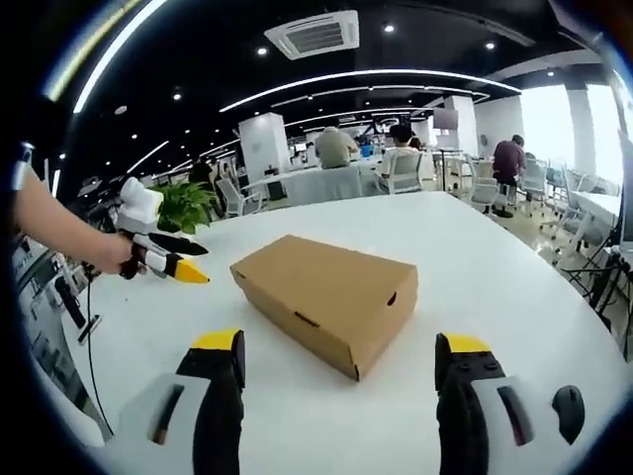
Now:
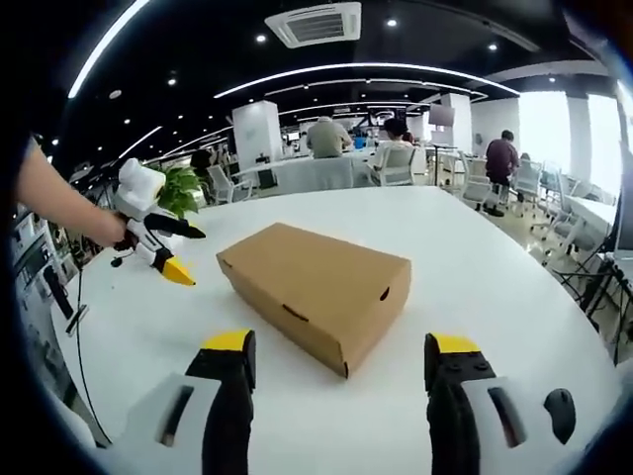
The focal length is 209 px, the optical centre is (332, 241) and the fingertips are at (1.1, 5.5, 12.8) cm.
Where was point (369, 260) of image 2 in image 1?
[376, 267]
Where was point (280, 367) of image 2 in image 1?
[292, 372]
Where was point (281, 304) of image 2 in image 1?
[293, 311]
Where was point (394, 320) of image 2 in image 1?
[404, 323]
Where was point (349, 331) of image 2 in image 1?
[358, 334]
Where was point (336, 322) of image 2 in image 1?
[345, 326]
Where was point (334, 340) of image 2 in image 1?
[344, 344]
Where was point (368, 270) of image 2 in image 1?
[375, 277]
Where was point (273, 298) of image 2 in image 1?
[285, 306]
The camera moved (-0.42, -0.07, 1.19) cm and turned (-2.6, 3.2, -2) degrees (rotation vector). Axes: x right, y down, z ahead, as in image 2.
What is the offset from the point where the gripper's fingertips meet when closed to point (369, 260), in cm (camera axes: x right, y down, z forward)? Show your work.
Match in image 1: (376, 267)
Lens distortion: small
Without the rotation = (376, 267) rotated by (2.6, -3.2, 2) degrees = (363, 258)
Disparity in x = 363 − 369 = -6 px, too small to triangulate
Depth ≈ 27.7 cm
Right of the camera = (x − centre x) × depth / focal length = (369 − 332) × 27.7 / 209 = 4.9 cm
Down from the camera = (y − centre y) × depth / focal length = (260 − 241) × 27.7 / 209 = 2.5 cm
Offset = (right, down, depth) − fingertips = (4.9, 2.5, 27.7) − (1.1, 5.5, 12.8) = (3.8, -3.0, 14.9) cm
If I closed now, would that point be between the fingertips? no
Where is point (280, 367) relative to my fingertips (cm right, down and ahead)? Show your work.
Match in image 1: (292, 372)
Lens distortion: too large to triangulate
Depth ≈ 23.7 cm
Right of the camera ≈ -6.9 cm
Down from the camera ≈ 16.9 cm
Offset = (right, down, depth) − fingertips = (-6.9, 16.9, 23.7) − (1.1, 5.5, 12.8) = (-8.0, 11.4, 10.9) cm
If I closed now, would that point be between the fingertips? no
